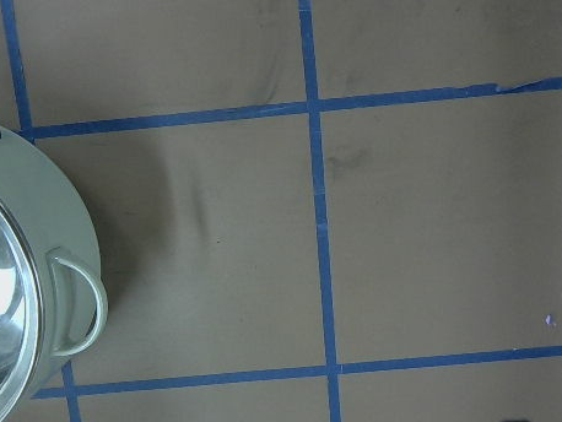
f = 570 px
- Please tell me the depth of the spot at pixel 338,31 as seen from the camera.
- Around 0.466 m.
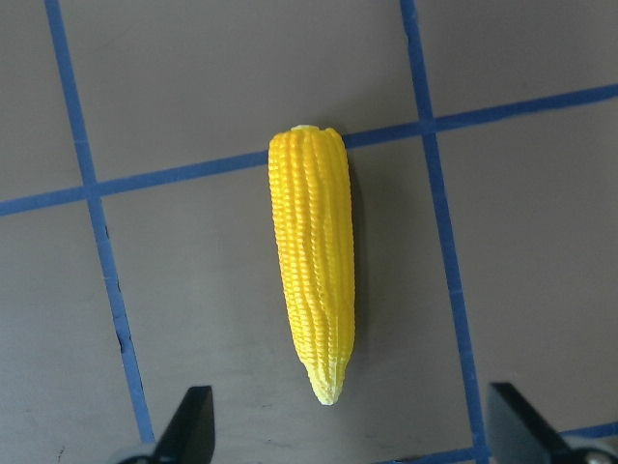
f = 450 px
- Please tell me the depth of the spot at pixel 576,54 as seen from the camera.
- Around 0.300 m.
